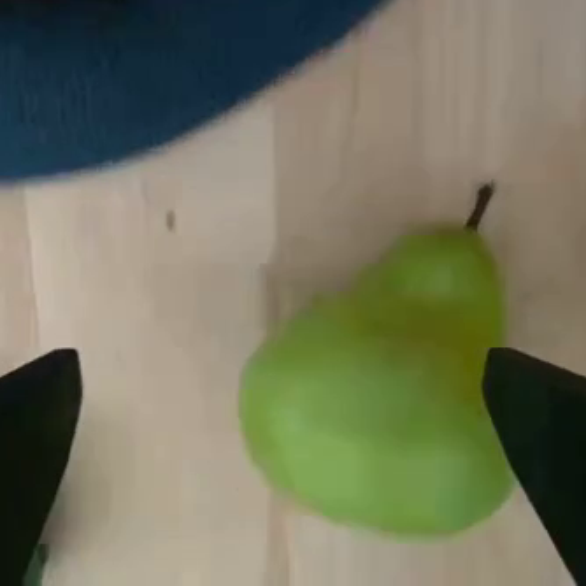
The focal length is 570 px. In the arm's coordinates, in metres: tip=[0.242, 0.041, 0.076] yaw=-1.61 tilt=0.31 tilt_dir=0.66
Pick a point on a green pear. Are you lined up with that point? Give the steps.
Green pear: at (369, 434)
Spot straight below the gripper: (309, 339)
Offset right in the image ≈ 0.015 m
Offset up in the image ≈ -0.018 m
Image right, in the arm's axes = (cos(yaw), sin(yaw)) = (cos(-1.61), sin(-1.61)) = (-0.039, -0.999)
Image up, in the arm's axes = (-sin(yaw), cos(yaw)) = (0.999, -0.039)
Move = offset right · image right + offset up · image up = 0.015 · (-0.039, -0.999) + (-0.018) · (0.999, -0.039) = (-0.019, -0.014) m
Target = tip + move = (0.242, 0.041) + (-0.019, -0.014) = (0.223, 0.027) m
Distance to move = √((-0.019)² + (-0.014)²) = 0.024 m
Lined up (within 0.02 m)? 0.024 ≥ 0.02, so no
